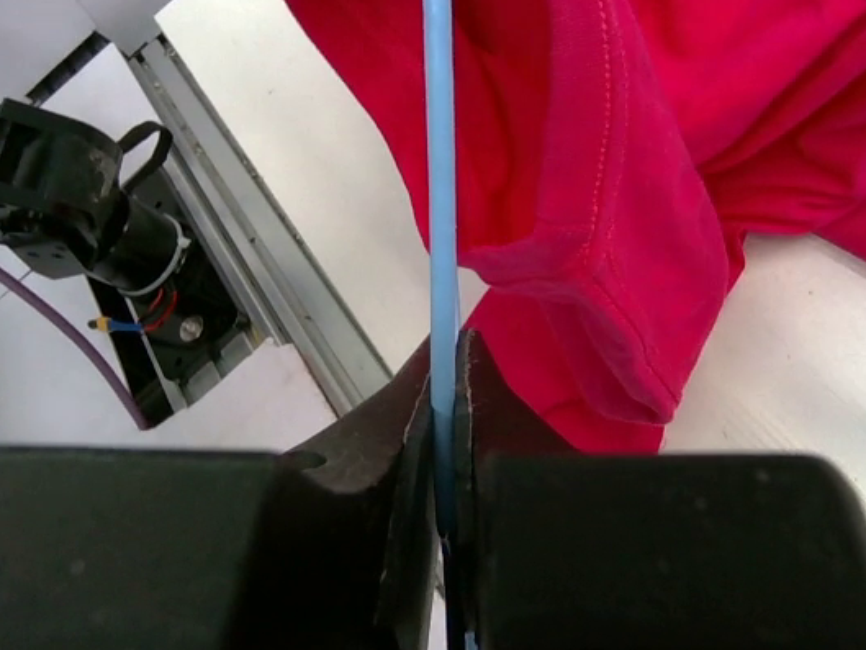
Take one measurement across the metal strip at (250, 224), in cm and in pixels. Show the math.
Physical size ~ 6.0 cm
Opposite edges: (210, 252), (277, 207)
Size in the image = sqrt((277 - 210)**2 + (252 - 207)**2) = 81 px
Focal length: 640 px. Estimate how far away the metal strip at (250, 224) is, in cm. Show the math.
Depth = focal length * physical size / size in the image = 640 * 6.0 / 81 = 47.4 cm
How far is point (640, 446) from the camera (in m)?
0.311
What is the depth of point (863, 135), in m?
0.299
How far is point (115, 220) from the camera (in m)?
0.421
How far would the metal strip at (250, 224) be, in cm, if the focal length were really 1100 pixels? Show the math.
Depth = focal length * physical size / size in the image = 1100 * 6.0 / 81 = 81.5 cm
